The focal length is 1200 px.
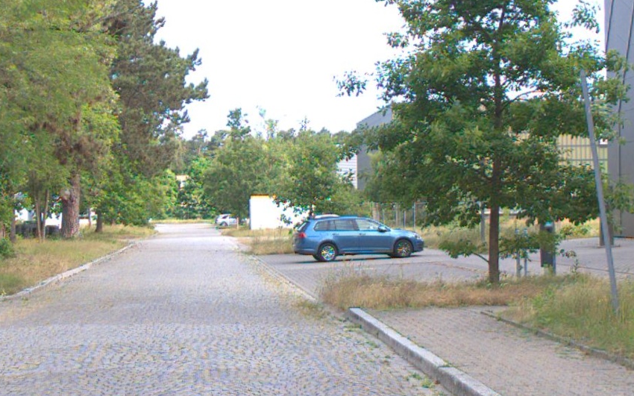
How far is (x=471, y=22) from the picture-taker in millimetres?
21351

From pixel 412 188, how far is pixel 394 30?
2662 mm

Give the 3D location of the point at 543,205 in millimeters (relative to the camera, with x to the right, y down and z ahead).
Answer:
(3763, 118, 20527)

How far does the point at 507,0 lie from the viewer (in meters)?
20.6

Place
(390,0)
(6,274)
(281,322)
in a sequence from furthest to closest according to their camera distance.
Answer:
(6,274), (390,0), (281,322)

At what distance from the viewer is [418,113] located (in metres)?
20.7

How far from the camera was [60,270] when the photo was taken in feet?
108

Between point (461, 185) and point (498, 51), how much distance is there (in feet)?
9.81

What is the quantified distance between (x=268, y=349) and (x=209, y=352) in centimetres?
78

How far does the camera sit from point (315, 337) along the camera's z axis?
1561cm

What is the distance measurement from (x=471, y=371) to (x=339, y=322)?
671 cm

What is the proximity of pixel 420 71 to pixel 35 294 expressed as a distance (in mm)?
11002

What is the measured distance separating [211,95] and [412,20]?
44.0 meters

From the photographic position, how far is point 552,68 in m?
20.0

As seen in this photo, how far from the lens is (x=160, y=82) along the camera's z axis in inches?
2211

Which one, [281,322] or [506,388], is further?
[281,322]

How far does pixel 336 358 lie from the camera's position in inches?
527

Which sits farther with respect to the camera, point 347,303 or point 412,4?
point 412,4

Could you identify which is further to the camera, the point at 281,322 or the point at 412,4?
the point at 412,4

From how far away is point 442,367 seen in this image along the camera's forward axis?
1197 cm

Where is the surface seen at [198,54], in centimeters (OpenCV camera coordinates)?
(-617, -709, 6242)

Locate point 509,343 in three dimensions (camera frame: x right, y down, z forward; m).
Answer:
(2.12, 1.54, 13.57)

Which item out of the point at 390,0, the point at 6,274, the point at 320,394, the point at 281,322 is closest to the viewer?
the point at 320,394
